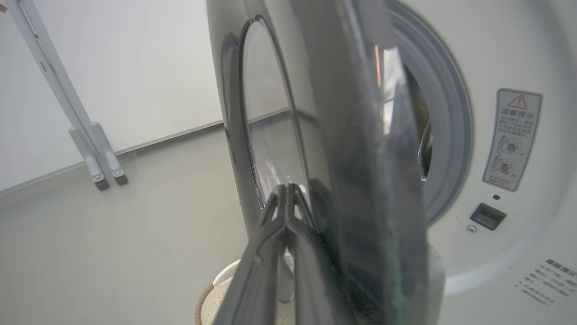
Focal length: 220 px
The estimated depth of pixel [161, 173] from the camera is 1029 mm.
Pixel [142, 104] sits 1022 mm from the camera.
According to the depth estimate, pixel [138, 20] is 862 mm from the camera.
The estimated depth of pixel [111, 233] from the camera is 751 mm.
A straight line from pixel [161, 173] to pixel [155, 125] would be 251 mm long.
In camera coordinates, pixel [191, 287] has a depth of 615 mm.
